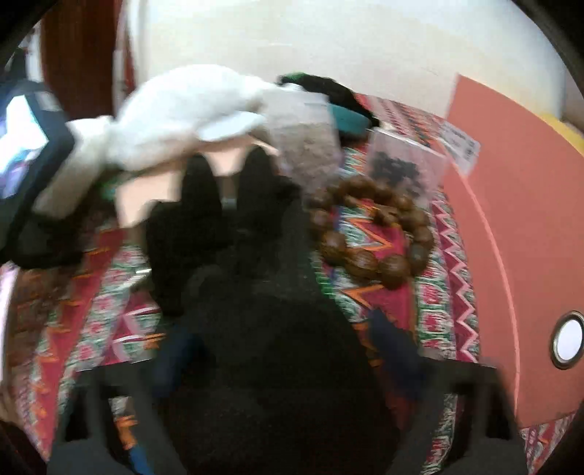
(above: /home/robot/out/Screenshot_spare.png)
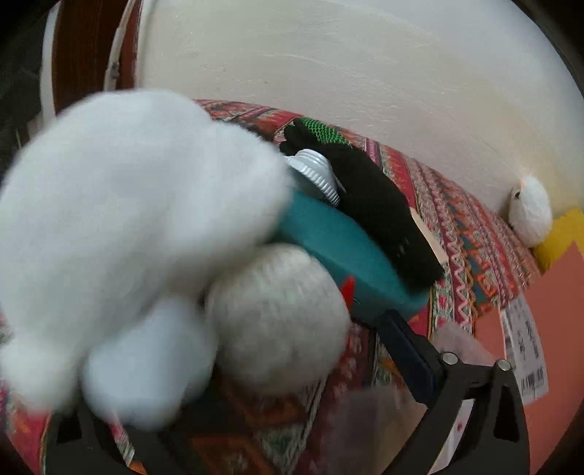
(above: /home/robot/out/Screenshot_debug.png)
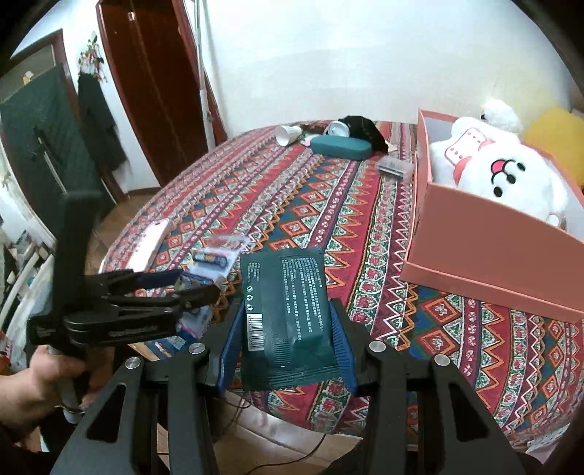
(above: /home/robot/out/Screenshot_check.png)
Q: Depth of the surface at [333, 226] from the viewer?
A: ~33 cm.
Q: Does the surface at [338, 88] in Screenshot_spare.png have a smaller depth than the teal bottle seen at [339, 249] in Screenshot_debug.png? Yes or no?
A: No.
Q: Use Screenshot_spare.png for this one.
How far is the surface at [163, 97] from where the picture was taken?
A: ~13 cm.
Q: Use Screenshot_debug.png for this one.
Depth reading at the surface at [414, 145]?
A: ~43 cm.
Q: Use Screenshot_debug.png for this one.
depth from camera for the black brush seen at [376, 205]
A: ~13 cm.
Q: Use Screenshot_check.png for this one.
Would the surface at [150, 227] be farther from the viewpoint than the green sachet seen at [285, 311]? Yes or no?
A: Yes.
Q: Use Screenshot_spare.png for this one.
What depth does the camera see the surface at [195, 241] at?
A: ~11 cm.
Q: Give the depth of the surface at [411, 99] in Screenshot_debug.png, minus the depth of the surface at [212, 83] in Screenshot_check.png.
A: -51 cm.
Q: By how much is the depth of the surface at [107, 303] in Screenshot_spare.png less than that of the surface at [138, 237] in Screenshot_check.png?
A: 33 cm.
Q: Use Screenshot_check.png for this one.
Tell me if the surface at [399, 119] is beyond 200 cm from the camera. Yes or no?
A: No.
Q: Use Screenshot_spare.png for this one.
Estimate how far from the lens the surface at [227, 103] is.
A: ~15 cm.
